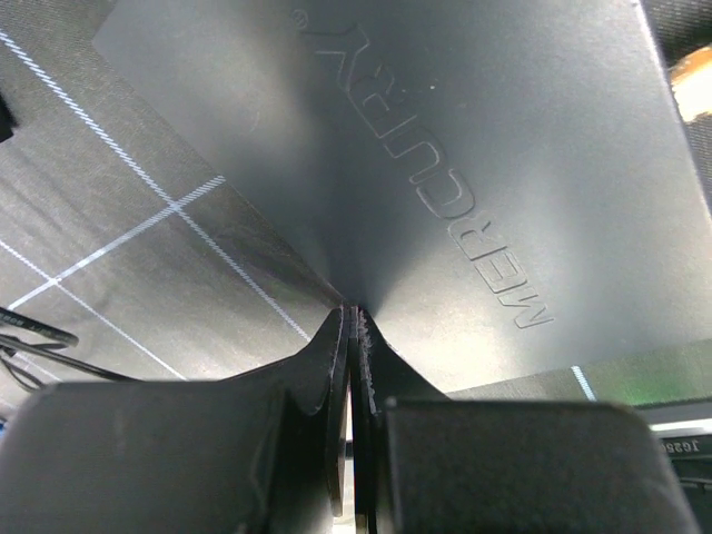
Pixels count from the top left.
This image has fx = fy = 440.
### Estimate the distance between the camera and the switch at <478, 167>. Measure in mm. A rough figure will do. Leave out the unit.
102

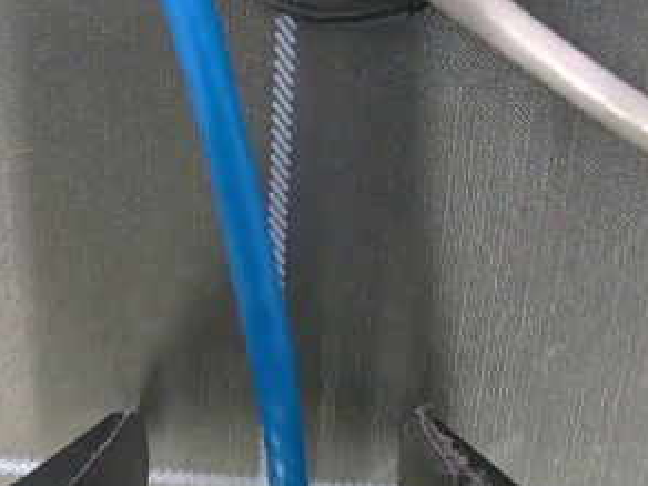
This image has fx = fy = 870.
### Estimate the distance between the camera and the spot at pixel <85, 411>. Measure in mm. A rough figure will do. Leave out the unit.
150

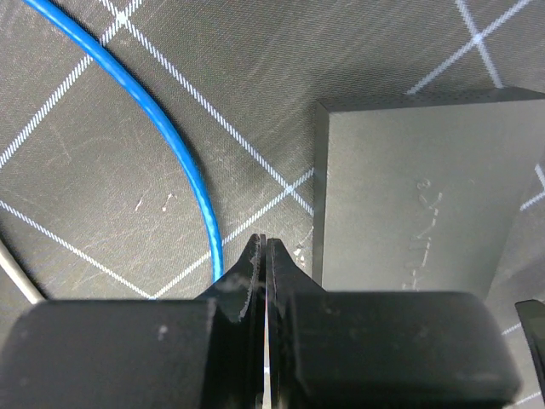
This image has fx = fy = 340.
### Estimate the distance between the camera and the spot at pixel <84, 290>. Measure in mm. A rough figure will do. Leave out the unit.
193

